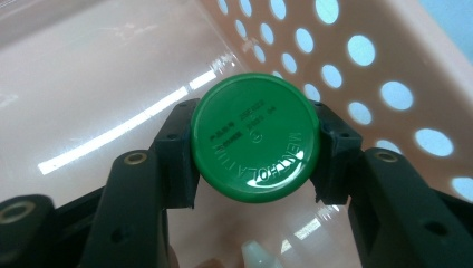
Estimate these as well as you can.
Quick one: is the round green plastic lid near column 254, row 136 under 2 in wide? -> Yes
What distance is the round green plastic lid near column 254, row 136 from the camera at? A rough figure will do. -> About 0.07 m
